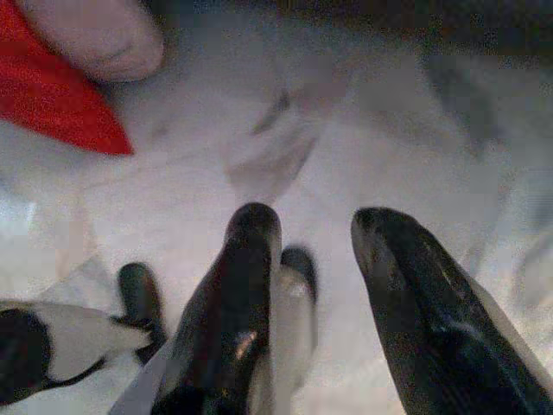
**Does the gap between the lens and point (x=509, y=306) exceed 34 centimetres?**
Yes

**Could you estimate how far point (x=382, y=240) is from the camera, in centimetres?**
I'd say 7.8 centimetres.

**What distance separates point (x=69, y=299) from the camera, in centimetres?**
The camera is 66.0 centimetres from point (x=69, y=299).

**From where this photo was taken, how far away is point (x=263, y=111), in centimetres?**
Roughly 65.8 centimetres from the viewpoint.

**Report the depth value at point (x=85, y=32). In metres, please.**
Roughly 0.490 metres.

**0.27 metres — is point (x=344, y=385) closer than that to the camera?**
No

